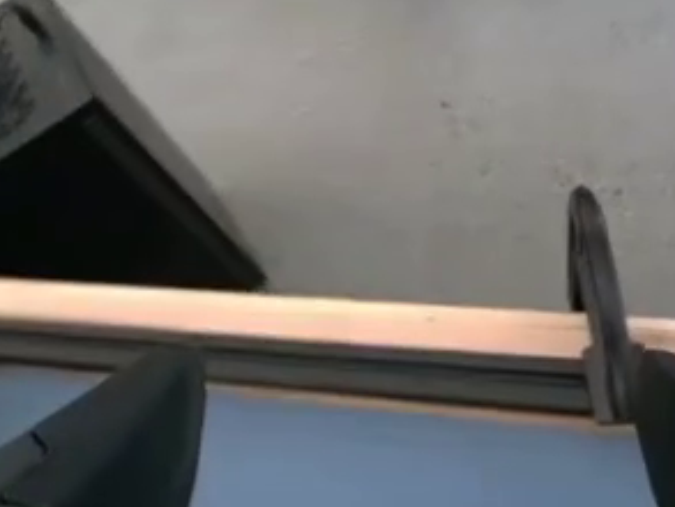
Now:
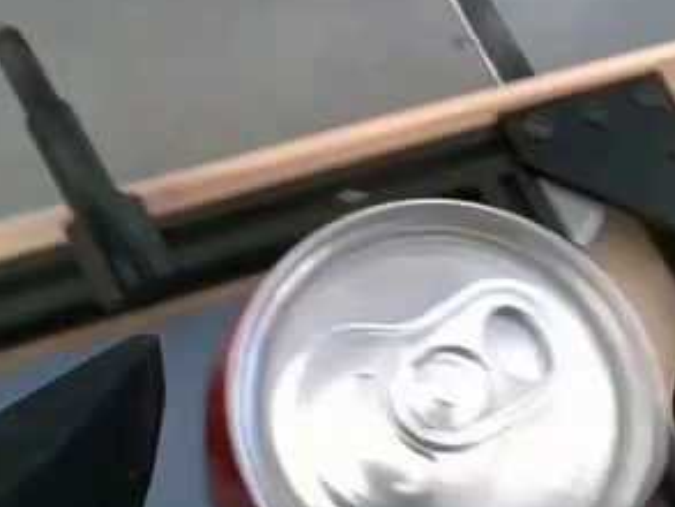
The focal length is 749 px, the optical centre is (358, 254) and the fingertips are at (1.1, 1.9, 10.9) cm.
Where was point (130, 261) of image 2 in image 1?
[625, 395]
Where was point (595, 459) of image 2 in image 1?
out of view
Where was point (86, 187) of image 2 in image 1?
[608, 315]
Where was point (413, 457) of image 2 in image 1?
out of view
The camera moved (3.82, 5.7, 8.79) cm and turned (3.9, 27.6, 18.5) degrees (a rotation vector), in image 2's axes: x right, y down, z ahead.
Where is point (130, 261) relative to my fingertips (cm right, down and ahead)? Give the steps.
Same point in image 1: (625, 395)
Lens distortion: small
Corrected for the turn = (625, 395) rotated by (-3.9, -27.6, -18.5) degrees = (297, 407)
Disparity in x = 297 - 130 = 167 px
Pixels from centre = 297 - 358 = -61 px
Depth = (focal length · move right - pixels from centre · move ahead) / disparity = (749 · 3.82 - (-61) · 8.79) / 167 = (2861.18 - (-536.19)) / 167 = 3397.37 / 167 = 20.3 cm
Right of the camera = (x - centre x) · depth / focal length = (130 - 358) · 20.3 / 749 = -6.2 cm
Down from the camera = (y - centre y) · depth / focal length = (261 - 254) · 20.3 / 749 = 0.2 cm
Offset = (right, down, depth) - fingertips = (-6.2, 0.2, 20.3) - (1.1, 1.9, 10.9) = (-7.3, -1.7, 9.4) cm
If I closed now, would that point be between the fingertips? no
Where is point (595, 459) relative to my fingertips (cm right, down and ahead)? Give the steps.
Same point in image 1: out of view, so can't triangulate
Depth by eye ≈ 9.9 cm
Right of the camera = (x - centre x) · depth / focal length = (595 - 358) · 9.9 / 749 = 3.1 cm
Down from the camera = (y - centre y) · depth / focal length = (459 - 254) · 9.9 / 749 = 2.7 cm
Offset = (right, down, depth) - fingertips = (3.1, 2.7, 9.9) - (1.1, 1.9, 10.9) = (2.0, 0.8, -1.0) cm
If I closed now, would that point be between the fingertips? maybe
